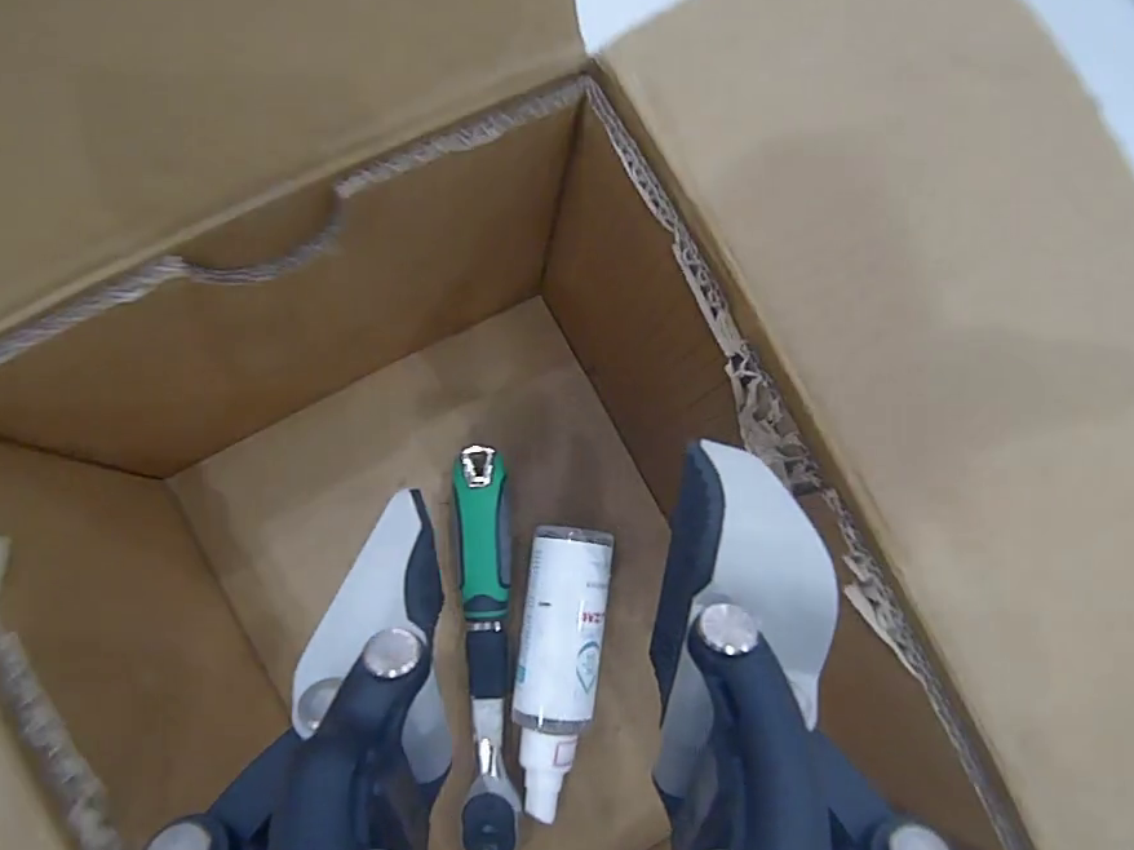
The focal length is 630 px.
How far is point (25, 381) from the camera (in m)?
0.189
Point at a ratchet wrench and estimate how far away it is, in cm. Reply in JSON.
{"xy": [481, 574], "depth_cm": 30.7}
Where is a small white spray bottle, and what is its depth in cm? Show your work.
Location: (570, 624)
Endpoints: (538, 820), (575, 528)
Apparent size = sqrt((575 - 538)^2 + (820 - 528)^2) = 294 px
Real size ≈ 13.6 cm
Distance from the camera = focal length * real size / apparent size = 630 * 13.6 / 294 = 29.1 cm
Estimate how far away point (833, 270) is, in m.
0.197
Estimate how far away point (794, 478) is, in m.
0.209
